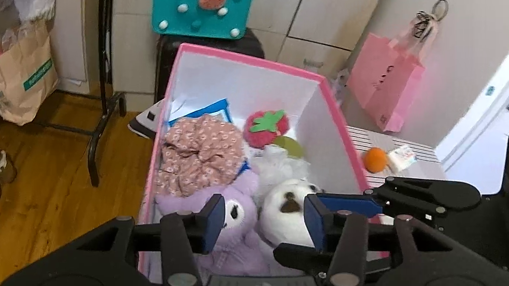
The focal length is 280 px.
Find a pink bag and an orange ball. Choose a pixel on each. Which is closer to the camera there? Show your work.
Pink bag: at (388, 88), depth ≈ 88.0 cm
Orange ball: at (376, 160), depth ≈ 43.0 cm
Comparison: 43.0 < 88.0
Answer: orange ball
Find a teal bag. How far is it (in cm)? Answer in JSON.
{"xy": [202, 3], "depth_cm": 70.7}
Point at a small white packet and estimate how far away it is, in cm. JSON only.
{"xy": [403, 158], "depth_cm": 47.5}
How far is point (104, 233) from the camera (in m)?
0.08
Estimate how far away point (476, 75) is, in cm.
60.3
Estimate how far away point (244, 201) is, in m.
0.27
